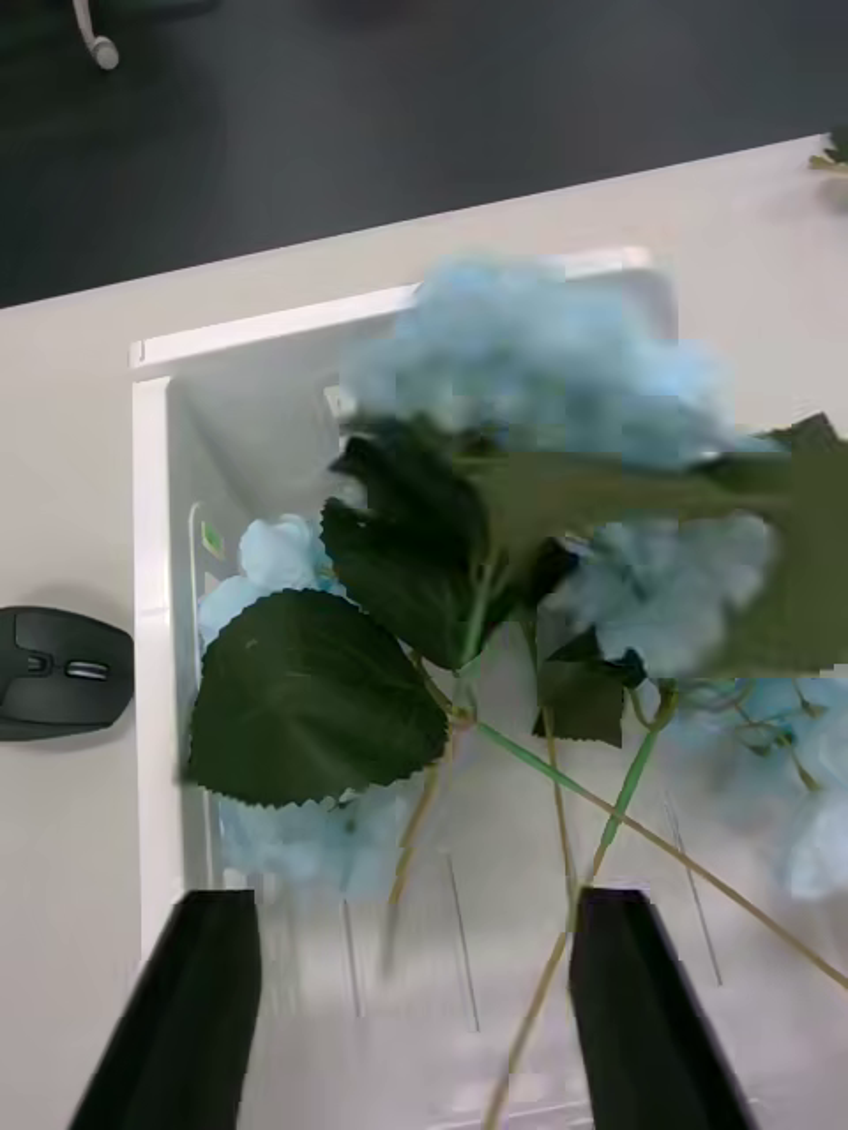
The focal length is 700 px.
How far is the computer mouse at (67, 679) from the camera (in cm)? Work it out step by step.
True size ≈ 6.5 cm
Edge pixels: (67, 611), (67, 735)
Size in pixels = 735 - 611 = 124 px
Depth = focal length · true size / size in pixels = 700 · 6.5 / 124 = 36.7 cm
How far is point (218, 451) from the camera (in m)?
0.354
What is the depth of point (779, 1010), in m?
0.293
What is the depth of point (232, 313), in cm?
47.2
